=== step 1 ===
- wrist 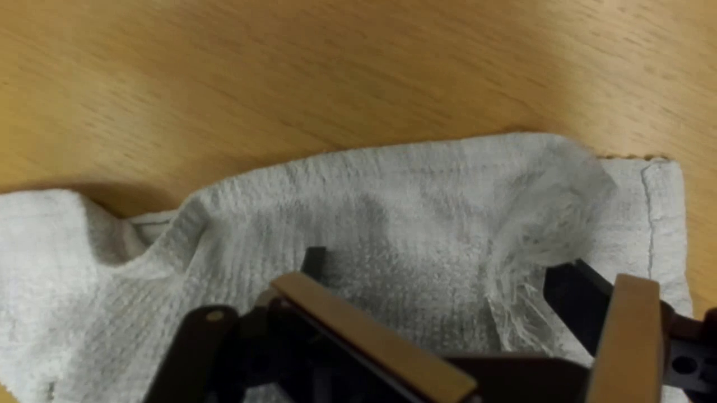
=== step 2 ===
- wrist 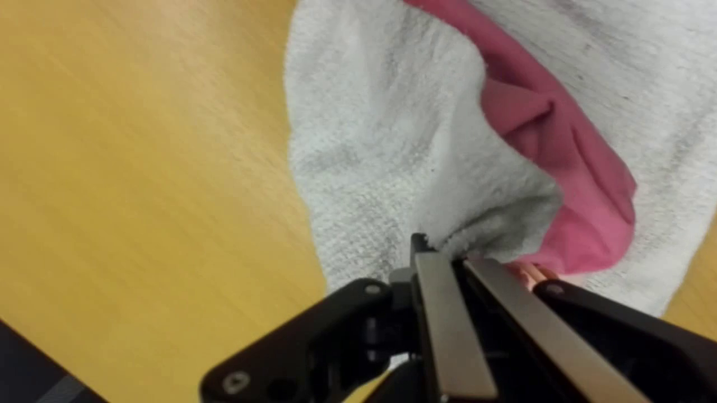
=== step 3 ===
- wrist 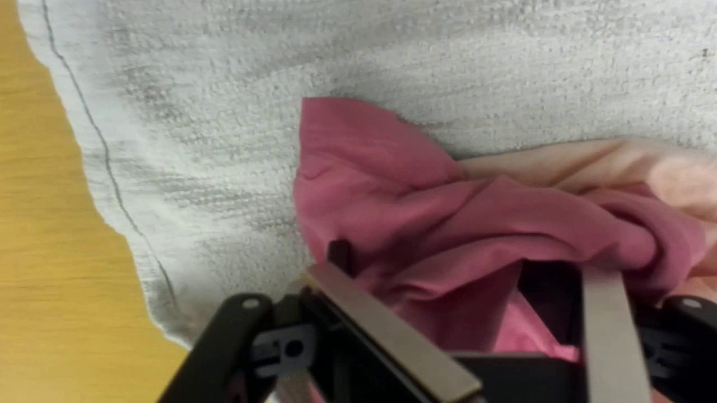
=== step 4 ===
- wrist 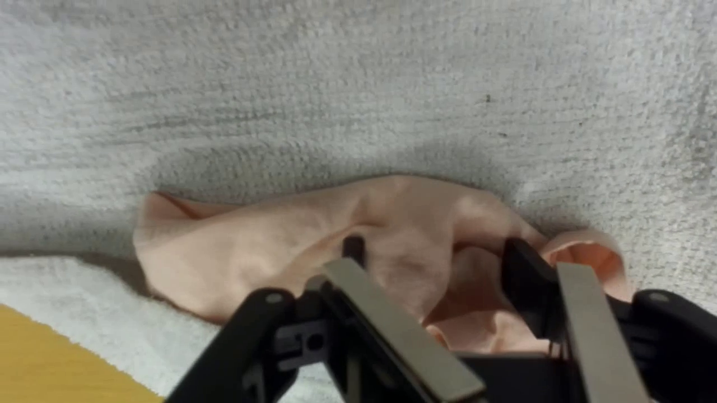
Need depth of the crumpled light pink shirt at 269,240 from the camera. 6.6 inches or so.
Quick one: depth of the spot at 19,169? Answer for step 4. That's 7.1 inches.
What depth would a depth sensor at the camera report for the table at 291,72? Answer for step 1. About 6.7 inches.
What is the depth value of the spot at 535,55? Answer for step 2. 9.1 inches, roughly.
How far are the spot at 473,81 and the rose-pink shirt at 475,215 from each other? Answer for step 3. My estimate is 2.2 inches.
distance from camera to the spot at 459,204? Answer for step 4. Estimated at 6.2 inches.
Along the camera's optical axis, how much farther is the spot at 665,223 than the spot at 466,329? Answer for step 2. Approximately 6.2 inches.
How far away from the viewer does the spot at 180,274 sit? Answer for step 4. Depth: 7.0 inches.
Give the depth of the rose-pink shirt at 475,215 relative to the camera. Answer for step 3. I'd say 5.8 inches.
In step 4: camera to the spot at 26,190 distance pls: 7.2 inches from the camera.
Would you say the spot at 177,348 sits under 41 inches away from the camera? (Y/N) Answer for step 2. Y
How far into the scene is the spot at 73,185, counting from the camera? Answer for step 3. 8.7 inches, roughly.
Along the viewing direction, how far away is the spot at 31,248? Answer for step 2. Maybe 18.6 inches.
